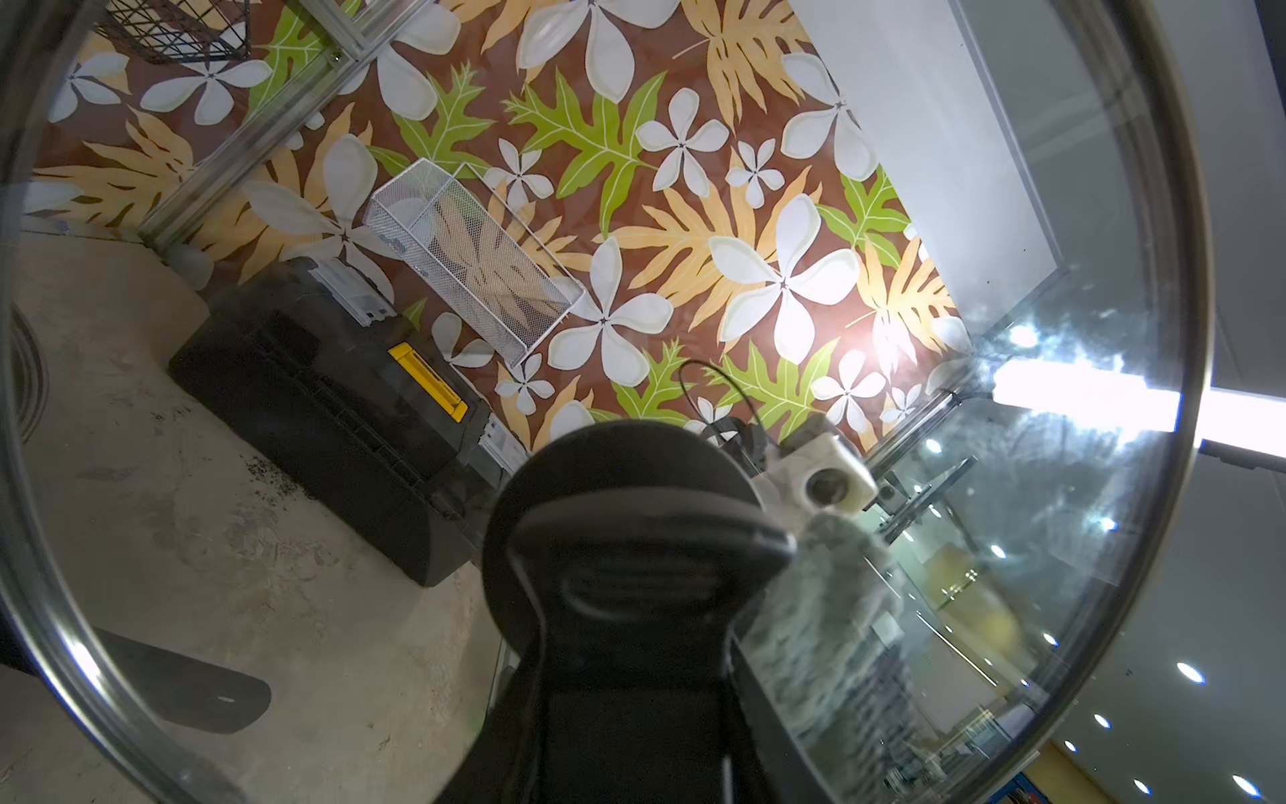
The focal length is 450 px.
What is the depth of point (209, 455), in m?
0.482
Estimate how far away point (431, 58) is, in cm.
67.2
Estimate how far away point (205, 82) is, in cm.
54.1
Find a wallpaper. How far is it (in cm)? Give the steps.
Location: (658, 126)
Edges: (204, 222), (913, 225)
Span in pixels = √((913 − 204)² + (225 − 222)²) = 709 px
True span ≈ 115.0 cm
Depth = focal length × true span / span in pixels = 450 × 115.0 / 709 = 73.0 cm
